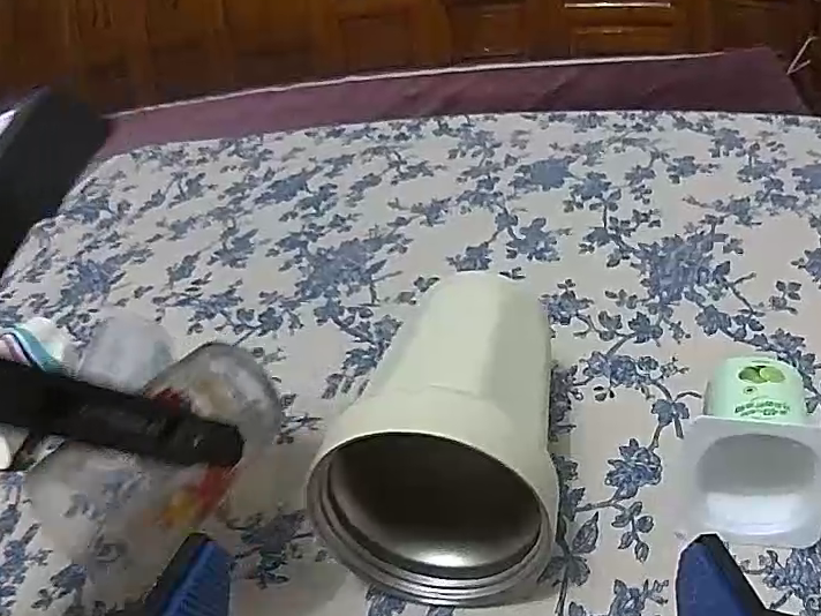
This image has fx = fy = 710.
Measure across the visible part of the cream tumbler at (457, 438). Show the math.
True span ~ 7.6 cm
Opposite edges: (324, 438), (548, 438)
Apparent span = 548 - 324 = 224 px
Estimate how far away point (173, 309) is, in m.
0.47
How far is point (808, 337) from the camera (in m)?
0.36
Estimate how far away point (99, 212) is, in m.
0.67
